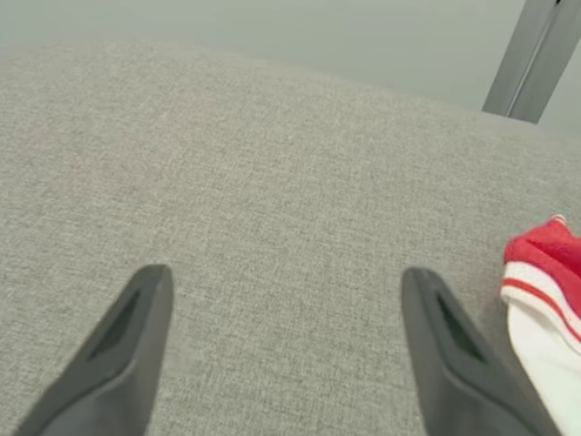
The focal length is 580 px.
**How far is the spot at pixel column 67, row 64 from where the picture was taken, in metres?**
The camera is 0.382 m from the spot at pixel column 67, row 64.

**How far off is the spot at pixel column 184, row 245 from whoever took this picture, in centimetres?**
24.1 cm from the camera.

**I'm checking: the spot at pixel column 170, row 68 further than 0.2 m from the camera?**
Yes.

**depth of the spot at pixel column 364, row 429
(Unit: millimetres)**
185 mm or so.

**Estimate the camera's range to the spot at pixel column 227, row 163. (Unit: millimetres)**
About 295 mm.

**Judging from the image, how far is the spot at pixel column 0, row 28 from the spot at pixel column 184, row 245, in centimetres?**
Close to 71.6 cm.

